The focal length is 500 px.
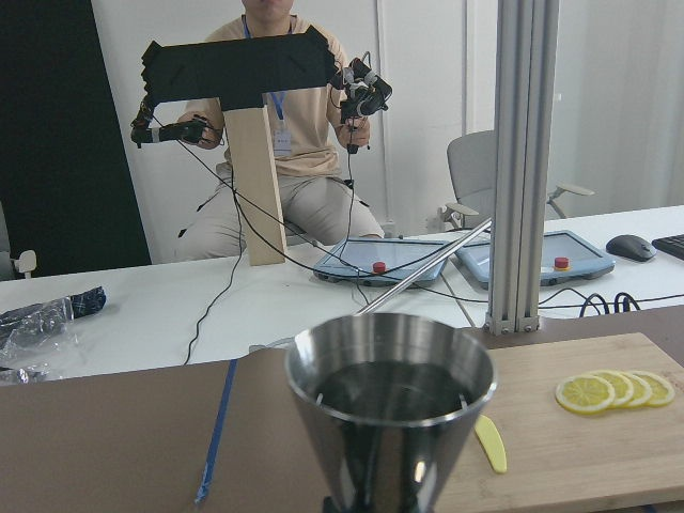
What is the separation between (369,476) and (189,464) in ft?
1.291

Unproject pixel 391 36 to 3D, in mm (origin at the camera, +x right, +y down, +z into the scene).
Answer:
(238, -1079, 2409)

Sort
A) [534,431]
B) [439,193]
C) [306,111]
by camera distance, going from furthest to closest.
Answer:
1. [439,193]
2. [306,111]
3. [534,431]

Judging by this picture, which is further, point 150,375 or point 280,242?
point 280,242

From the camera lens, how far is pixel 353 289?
3.680 feet

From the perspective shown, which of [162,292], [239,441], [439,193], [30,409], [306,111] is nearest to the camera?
[239,441]

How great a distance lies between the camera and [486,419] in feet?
1.700

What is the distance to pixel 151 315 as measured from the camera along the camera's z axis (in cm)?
108.9

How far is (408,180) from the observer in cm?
267.2

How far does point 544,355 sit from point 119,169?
2.234 m

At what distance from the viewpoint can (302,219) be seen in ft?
5.356

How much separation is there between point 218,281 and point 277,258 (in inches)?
6.44

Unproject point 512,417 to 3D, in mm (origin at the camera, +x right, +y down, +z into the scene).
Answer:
(179, 167, 524)

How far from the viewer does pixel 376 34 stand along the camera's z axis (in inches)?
94.65

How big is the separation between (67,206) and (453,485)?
7.906 ft

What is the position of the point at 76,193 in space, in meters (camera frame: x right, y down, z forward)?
(-1.255, -0.308, 2.342)

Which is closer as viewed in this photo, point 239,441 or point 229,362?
point 239,441

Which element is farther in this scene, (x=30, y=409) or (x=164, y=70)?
(x=164, y=70)

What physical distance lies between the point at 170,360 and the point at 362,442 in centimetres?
79.9

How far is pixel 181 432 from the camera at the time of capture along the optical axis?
573 mm

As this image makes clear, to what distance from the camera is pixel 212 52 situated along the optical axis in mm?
1114

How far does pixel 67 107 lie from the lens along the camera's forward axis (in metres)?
2.218
